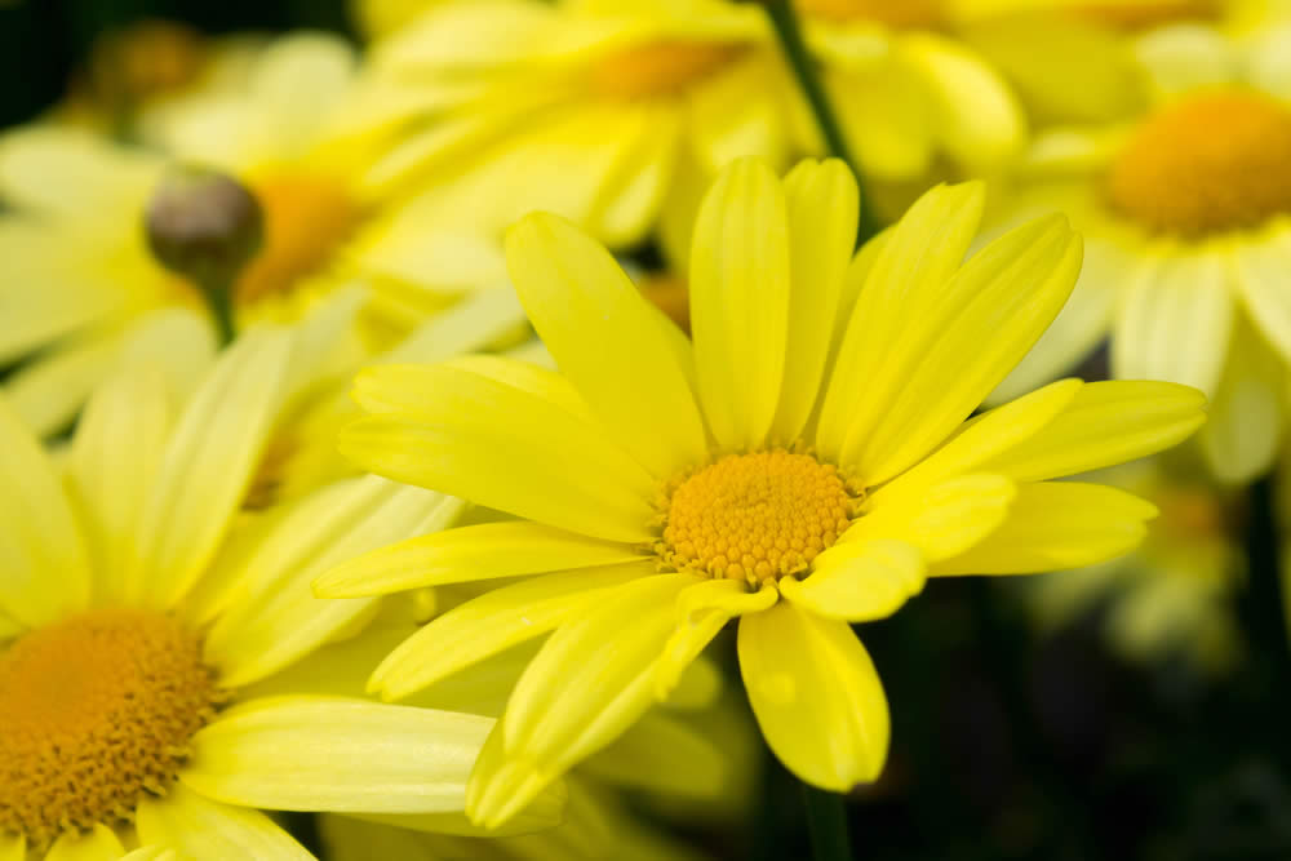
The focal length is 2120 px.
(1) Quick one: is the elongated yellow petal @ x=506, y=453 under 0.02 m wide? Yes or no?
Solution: Yes
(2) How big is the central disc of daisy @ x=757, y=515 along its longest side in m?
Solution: 0.013
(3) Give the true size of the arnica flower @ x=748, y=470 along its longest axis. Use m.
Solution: 0.057
